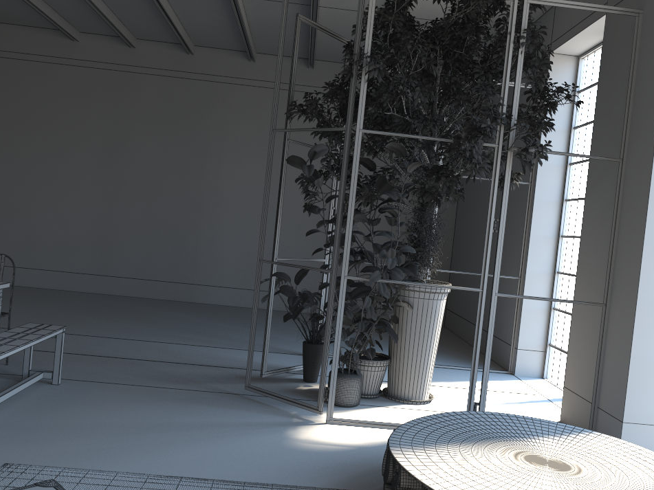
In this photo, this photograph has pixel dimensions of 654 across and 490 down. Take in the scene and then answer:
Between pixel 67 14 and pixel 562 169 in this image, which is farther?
pixel 67 14

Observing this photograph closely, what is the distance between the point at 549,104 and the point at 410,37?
4.32 feet

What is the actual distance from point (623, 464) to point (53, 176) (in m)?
9.61

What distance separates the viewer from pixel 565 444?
3.56 meters

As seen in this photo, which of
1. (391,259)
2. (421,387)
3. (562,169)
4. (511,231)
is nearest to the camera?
(391,259)

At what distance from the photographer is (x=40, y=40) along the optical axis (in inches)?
401

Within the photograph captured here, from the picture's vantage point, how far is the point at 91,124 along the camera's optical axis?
404 inches

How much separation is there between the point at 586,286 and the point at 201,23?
6694mm

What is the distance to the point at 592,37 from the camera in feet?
20.9

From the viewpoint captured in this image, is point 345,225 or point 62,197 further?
point 62,197

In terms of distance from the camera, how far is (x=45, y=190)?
10270mm

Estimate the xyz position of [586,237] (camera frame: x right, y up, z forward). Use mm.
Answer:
(2233, 65, 5227)

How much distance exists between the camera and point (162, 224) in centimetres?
1036

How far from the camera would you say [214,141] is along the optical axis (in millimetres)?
10356

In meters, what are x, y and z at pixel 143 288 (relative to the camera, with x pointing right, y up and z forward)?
(-3.12, -0.75, 10.38)

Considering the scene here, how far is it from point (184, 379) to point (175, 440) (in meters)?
1.55

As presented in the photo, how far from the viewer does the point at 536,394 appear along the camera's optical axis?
6300 mm

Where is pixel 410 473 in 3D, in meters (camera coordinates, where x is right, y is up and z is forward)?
(0.40, -1.08, 2.89)

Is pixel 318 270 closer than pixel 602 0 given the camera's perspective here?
Yes

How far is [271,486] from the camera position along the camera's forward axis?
3452 mm

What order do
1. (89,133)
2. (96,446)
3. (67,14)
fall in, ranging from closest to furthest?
(96,446) < (67,14) < (89,133)

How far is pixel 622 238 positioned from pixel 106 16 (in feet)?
24.6

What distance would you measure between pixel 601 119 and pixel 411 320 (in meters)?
2.36
